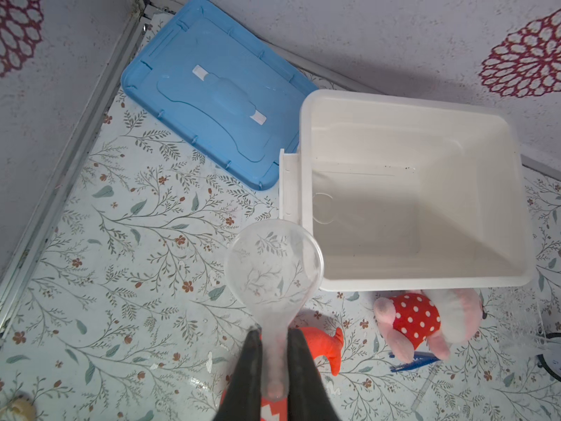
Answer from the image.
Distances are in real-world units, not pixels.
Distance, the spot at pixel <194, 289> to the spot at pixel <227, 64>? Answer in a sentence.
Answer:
I get 16.0 inches.
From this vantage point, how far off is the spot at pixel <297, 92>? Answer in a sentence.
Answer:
I'd say 19.2 inches.
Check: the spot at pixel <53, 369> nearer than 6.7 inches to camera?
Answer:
no
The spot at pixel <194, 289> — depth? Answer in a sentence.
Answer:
It's about 16.1 inches away.
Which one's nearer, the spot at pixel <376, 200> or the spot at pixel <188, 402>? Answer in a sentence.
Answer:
It's the spot at pixel <188, 402>.
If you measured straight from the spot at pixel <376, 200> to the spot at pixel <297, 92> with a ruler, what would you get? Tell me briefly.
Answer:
~10.4 inches
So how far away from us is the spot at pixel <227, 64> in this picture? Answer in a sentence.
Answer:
It's about 18.4 inches away.
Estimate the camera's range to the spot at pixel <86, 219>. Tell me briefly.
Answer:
15.5 inches or so.
